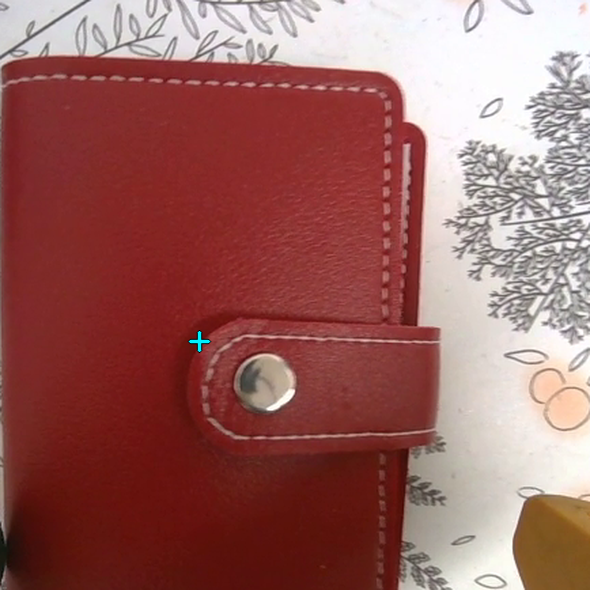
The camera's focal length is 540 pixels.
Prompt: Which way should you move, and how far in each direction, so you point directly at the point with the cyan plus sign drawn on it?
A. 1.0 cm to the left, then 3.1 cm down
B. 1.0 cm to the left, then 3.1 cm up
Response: B. 1.0 cm to the left, then 3.1 cm up

